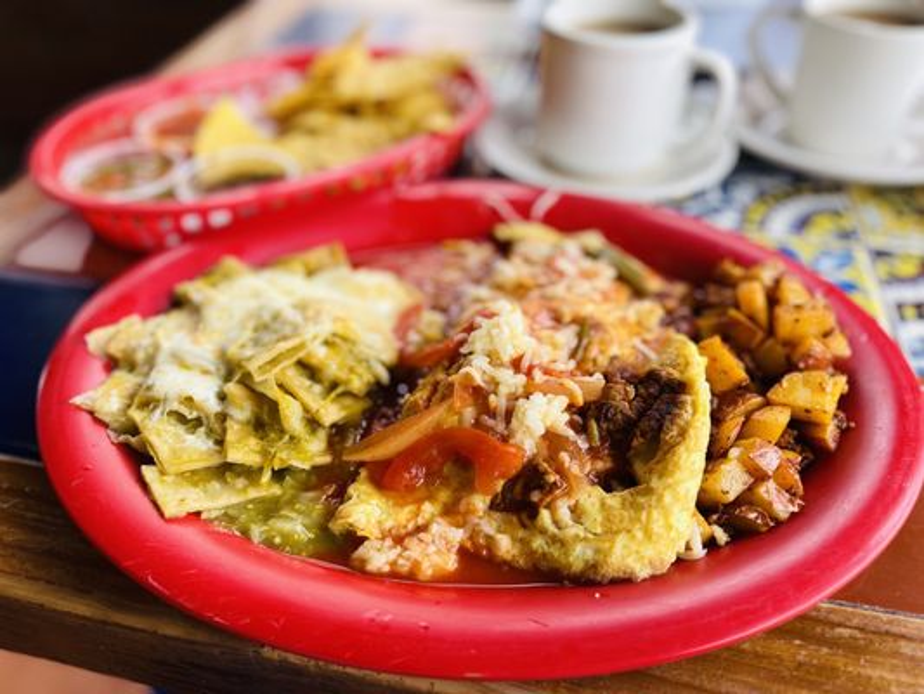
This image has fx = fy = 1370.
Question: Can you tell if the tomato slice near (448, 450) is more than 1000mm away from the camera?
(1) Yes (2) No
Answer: (2)

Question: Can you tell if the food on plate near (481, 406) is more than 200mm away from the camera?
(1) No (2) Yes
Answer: (2)

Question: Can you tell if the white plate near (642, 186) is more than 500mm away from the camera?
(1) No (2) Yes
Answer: (2)

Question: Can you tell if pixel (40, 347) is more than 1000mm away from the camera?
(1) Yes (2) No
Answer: (2)

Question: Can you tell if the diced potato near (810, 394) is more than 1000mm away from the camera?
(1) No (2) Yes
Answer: (1)

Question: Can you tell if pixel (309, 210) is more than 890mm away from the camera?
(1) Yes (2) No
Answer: (2)

